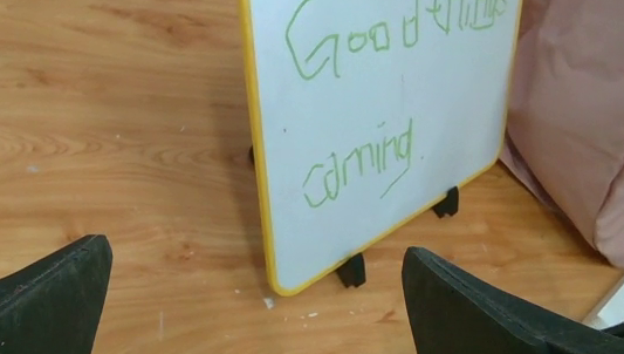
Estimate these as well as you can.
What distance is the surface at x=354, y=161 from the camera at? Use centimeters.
About 42 centimeters from the camera.
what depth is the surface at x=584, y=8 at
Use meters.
Close to 0.53 meters.
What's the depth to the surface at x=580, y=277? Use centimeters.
About 60 centimeters.
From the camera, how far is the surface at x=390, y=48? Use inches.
I'd estimate 16 inches.
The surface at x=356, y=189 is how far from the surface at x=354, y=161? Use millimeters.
Estimated: 27 millimeters.
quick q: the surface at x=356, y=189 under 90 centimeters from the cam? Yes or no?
yes
